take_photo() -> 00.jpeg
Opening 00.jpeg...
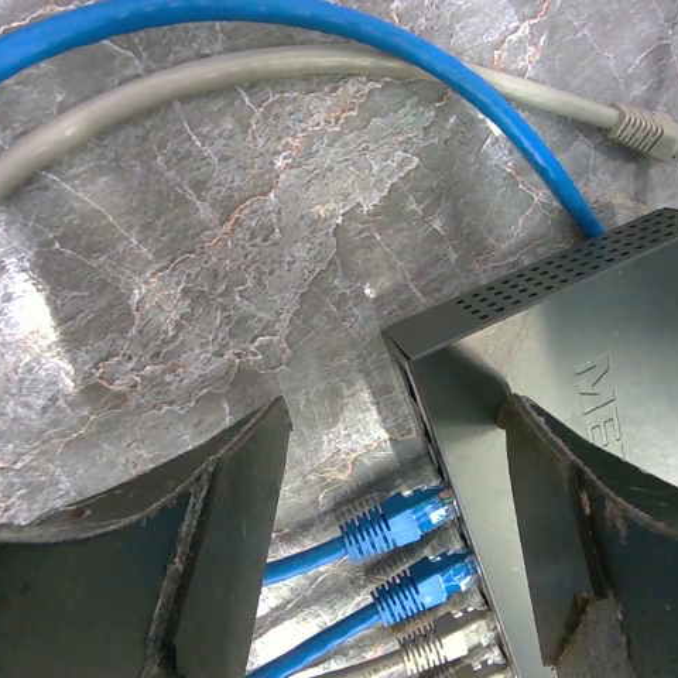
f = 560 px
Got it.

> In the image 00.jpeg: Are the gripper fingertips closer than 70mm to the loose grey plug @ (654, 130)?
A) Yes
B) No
B) No
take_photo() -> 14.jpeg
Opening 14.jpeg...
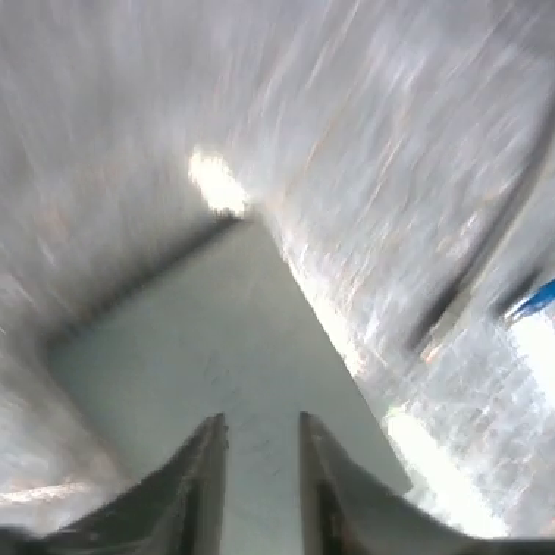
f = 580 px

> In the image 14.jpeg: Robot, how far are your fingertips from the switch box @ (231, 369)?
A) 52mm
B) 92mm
B) 92mm
